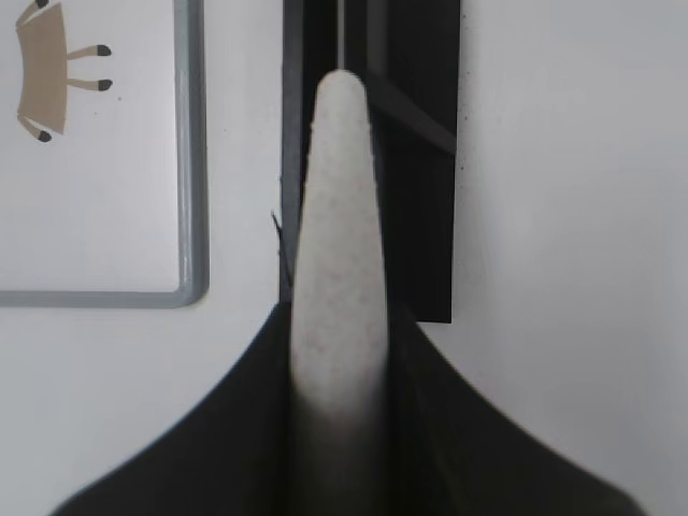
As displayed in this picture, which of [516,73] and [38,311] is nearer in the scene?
[516,73]

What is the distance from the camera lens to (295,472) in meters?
0.089

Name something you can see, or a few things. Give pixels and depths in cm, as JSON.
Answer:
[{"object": "black stand", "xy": [420, 160], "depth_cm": 22.9}, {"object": "knife", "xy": [339, 204], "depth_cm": 9.7}]

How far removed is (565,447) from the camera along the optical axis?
244mm

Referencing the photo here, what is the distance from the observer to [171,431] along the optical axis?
0.242 feet

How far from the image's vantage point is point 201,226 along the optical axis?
0.822 ft

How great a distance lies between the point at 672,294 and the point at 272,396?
0.704 feet

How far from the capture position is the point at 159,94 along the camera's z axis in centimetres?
24.4

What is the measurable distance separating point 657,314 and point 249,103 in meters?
0.205

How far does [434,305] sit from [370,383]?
154mm

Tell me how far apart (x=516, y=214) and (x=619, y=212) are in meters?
0.043

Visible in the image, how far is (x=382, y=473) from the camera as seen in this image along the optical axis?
8.8 cm

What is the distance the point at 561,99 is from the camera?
230 millimetres

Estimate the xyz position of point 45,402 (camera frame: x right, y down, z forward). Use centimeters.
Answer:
(-15.2, 8.3, 27.0)

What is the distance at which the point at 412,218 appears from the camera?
9.34 inches

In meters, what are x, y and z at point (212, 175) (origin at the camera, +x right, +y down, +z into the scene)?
(-0.063, -0.030, 0.250)

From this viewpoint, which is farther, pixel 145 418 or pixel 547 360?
pixel 145 418
